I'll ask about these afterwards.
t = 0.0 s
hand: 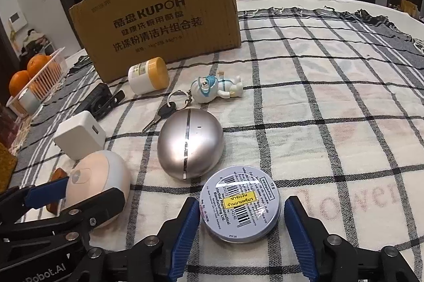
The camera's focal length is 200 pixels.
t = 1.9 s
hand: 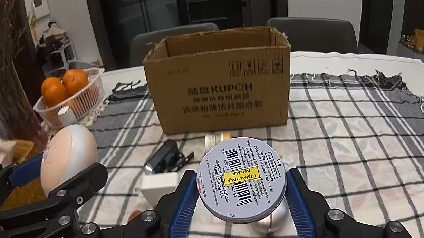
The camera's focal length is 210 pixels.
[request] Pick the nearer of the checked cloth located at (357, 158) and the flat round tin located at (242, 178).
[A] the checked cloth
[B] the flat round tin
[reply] B
